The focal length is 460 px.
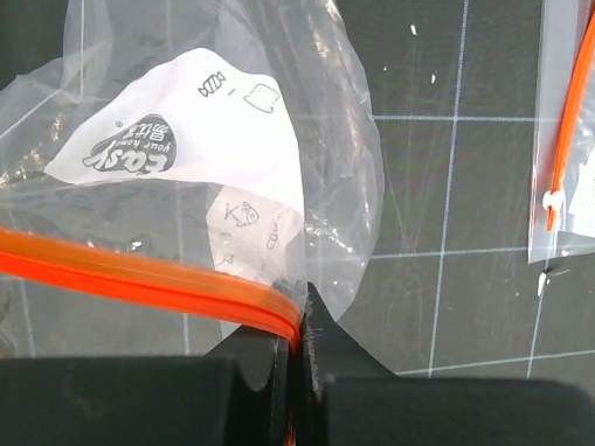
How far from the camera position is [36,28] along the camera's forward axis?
284 mm

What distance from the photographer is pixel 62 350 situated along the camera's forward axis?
1.088 ft

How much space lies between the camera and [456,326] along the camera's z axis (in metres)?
0.397

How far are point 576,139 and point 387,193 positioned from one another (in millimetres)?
168

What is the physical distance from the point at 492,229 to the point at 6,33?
0.376 meters

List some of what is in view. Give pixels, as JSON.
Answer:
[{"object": "white printed label", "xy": [181, 151]}]

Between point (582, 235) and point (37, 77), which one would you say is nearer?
point (37, 77)

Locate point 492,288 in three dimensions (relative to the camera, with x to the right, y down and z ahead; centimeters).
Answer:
(17.1, 5.8, 39.6)

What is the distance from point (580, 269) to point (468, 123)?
18.2cm

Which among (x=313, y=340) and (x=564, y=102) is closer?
(x=313, y=340)

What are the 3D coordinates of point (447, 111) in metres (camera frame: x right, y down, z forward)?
(0.114, -0.085, 0.350)

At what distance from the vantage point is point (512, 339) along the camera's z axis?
1.358 ft

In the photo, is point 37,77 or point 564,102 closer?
point 37,77

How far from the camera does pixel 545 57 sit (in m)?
0.356

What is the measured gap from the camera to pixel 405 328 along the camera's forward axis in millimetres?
387

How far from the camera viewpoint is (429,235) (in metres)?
0.372

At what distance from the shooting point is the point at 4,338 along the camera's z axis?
32.1 cm

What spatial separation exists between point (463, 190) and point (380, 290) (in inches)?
4.12
